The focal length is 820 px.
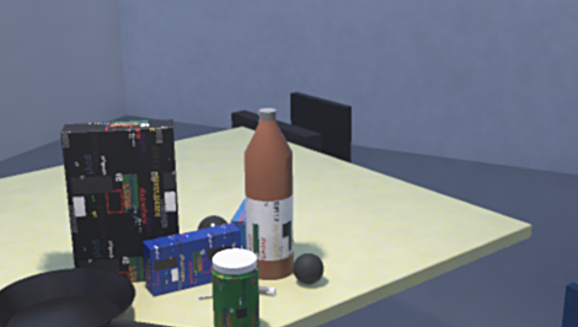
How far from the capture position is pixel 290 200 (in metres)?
1.492

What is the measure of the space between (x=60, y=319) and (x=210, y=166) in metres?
0.846

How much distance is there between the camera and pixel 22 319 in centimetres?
137.4

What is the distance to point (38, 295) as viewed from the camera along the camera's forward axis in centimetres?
143.4

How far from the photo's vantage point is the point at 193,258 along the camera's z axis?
1472 mm

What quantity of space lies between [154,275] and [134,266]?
2.89 inches

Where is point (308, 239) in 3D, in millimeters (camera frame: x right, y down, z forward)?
(39, 156, 1696)

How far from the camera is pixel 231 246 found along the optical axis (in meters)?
1.504

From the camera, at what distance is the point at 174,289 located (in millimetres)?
1469

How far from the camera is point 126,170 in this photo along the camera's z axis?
4.733 feet

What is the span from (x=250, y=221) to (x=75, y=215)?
31.0 centimetres

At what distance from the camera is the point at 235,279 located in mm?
1275

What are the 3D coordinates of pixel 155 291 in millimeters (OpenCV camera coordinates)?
(-236, 227, 1452)

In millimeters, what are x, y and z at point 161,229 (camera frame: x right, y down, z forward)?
(-230, 119, 1485)

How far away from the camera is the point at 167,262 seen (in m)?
1.449
